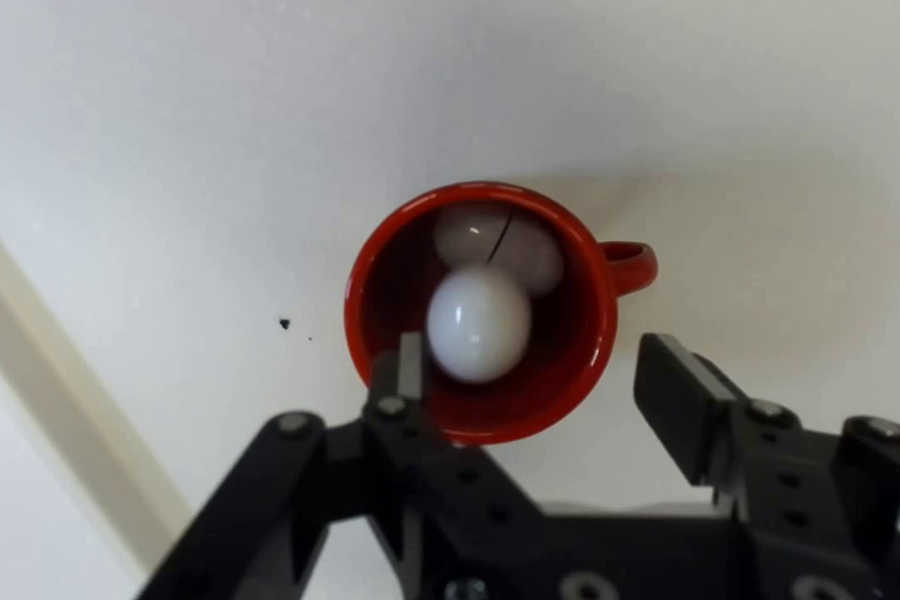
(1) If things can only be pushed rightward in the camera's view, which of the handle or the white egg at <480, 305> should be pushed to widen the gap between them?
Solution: the handle
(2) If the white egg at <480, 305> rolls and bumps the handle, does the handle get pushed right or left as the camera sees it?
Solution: right
